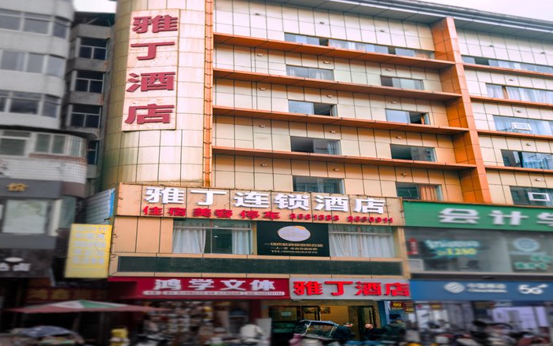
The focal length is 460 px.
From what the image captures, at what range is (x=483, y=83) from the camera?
37713 mm

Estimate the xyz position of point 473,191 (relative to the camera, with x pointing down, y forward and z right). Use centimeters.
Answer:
(135, 3339, 1444)

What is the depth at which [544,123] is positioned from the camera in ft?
125

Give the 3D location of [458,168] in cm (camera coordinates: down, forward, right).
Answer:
(-33, 3430, 1366)

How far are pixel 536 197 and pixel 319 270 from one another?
64.1ft

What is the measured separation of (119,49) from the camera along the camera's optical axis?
31.0 m

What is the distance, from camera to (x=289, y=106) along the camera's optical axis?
3285cm

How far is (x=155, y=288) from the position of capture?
80.7 ft

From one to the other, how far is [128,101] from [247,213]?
10636 mm

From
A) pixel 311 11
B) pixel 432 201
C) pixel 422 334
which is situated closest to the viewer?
pixel 422 334

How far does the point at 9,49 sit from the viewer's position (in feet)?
87.9

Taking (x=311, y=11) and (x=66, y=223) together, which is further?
(x=311, y=11)

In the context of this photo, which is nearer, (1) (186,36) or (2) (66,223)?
(2) (66,223)

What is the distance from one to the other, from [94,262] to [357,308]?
17676mm

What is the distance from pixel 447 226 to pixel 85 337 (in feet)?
74.3

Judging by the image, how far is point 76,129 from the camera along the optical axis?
3114 centimetres

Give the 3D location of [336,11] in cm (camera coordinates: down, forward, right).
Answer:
(-1302, 3659, 482)

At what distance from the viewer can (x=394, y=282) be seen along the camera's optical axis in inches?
1113

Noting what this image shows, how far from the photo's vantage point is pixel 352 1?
3576 centimetres

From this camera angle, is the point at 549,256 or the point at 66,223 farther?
the point at 549,256

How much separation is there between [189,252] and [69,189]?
7.38 metres

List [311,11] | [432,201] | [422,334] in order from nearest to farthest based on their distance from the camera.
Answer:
[422,334] < [432,201] < [311,11]

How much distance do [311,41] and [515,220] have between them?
1953 cm
